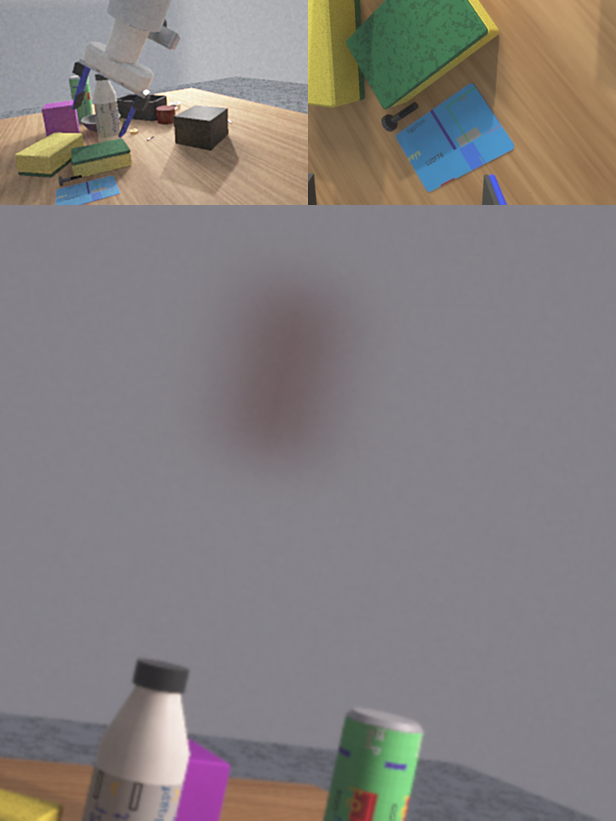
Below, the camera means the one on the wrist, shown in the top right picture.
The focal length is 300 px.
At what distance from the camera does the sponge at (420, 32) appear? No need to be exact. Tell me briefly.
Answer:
That's 20 cm.
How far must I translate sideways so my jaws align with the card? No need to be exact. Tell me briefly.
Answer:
Probably 3 cm to the right.
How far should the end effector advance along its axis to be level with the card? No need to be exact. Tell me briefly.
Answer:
10 cm more.
